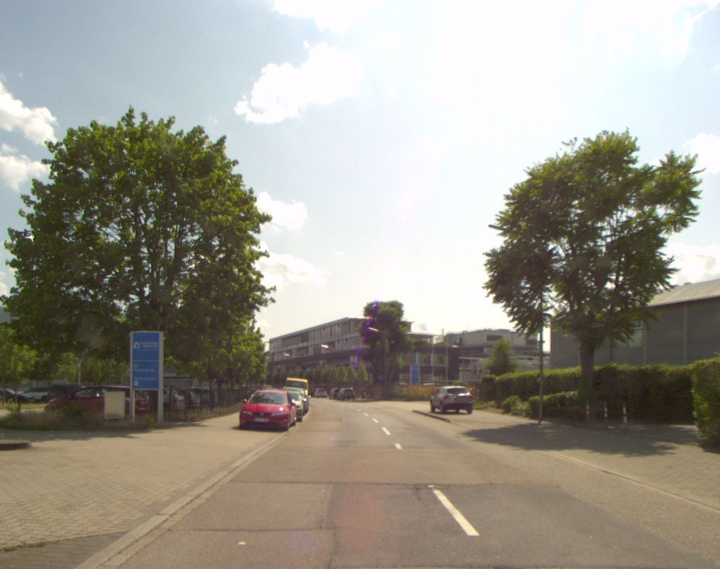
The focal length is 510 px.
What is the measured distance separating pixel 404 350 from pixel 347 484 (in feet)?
196

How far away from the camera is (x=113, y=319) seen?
2025 centimetres

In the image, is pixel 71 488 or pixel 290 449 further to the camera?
pixel 290 449

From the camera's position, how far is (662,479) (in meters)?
9.72

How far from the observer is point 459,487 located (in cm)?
879

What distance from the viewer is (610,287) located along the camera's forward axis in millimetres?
19952

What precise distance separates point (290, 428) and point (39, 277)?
437 inches

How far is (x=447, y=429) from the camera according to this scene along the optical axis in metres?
22.5

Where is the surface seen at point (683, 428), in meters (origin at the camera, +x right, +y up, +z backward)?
(13.37, -5.97, -20.81)

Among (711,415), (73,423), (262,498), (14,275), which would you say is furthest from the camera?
(14,275)

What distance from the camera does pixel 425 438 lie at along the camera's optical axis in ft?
59.2

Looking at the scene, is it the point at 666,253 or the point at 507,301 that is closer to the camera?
the point at 507,301

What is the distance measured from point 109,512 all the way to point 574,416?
1933 cm

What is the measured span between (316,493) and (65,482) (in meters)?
4.03

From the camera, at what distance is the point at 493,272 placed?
23.8 m

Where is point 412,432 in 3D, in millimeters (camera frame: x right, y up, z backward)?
(2169, -6180, -20763)

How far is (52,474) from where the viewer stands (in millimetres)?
8334

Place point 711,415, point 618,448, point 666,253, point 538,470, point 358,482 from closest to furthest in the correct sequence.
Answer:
point 358,482 < point 538,470 < point 711,415 < point 618,448 < point 666,253

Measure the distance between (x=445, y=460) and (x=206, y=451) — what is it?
593cm

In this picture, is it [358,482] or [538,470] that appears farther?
[538,470]

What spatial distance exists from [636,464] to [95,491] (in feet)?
37.4

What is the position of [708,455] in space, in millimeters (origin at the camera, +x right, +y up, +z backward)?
(8507, -4164, -12143)

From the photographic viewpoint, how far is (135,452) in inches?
438
